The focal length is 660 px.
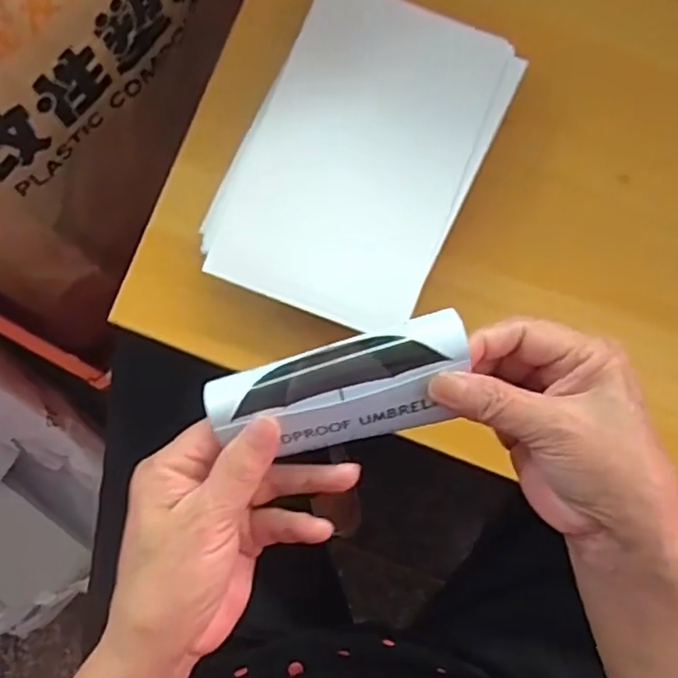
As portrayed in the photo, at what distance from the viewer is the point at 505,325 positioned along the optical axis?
29.8 cm

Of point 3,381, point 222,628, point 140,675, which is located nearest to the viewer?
point 140,675

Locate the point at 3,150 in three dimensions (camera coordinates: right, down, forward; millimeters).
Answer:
(-249, -137, 492)

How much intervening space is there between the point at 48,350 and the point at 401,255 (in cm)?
44.2

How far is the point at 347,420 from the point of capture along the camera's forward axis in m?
0.30

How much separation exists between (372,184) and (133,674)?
292 mm

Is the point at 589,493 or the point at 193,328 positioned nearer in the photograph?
the point at 589,493

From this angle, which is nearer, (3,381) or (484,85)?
(484,85)

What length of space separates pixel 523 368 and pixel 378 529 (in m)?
0.68

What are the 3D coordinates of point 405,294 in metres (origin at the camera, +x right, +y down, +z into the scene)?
(0.037, -0.023, 0.382)

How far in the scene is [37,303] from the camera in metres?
0.76

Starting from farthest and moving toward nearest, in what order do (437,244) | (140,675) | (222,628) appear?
(437,244) > (222,628) > (140,675)

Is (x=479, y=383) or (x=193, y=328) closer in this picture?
(x=479, y=383)

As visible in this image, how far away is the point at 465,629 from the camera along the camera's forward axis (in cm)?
45.6

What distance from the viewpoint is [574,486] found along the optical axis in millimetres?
281

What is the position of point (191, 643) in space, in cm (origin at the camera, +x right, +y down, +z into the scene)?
(-6.5, 13.5, 27.3)

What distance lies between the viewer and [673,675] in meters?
0.30

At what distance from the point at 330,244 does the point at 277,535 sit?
0.17 m

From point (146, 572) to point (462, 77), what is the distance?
0.33 meters

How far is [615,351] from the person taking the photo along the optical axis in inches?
11.69

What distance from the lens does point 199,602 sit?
10.69 inches

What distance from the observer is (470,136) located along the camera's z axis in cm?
40.7
